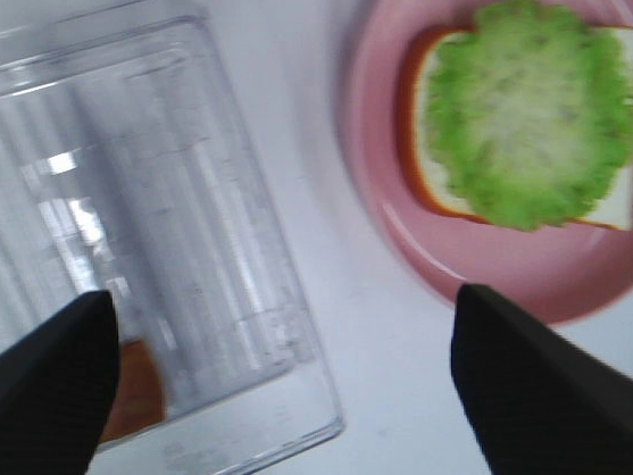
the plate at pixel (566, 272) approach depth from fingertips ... 176 mm
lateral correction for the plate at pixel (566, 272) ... Right
